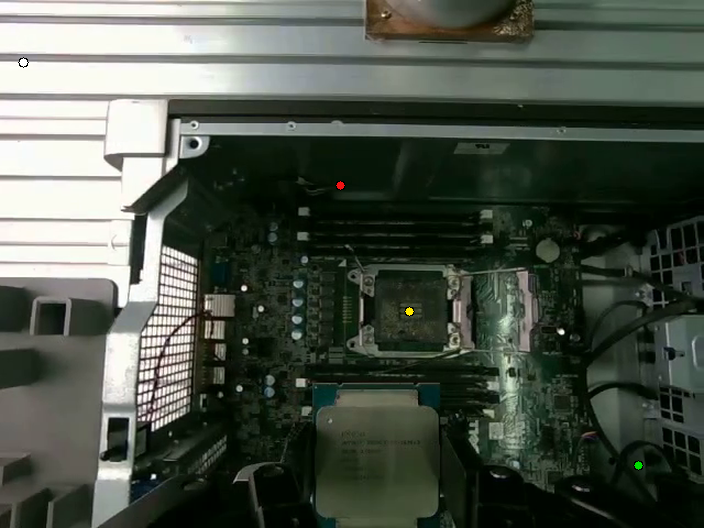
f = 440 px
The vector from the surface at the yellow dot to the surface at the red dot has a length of 11.6 cm.
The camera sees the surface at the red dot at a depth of 33.5 cm.
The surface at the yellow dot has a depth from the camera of 35.7 cm.
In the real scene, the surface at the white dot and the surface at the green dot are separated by 65.5 cm, point to point.
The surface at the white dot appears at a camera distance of 40.8 cm.
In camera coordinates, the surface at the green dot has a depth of 35.4 cm.
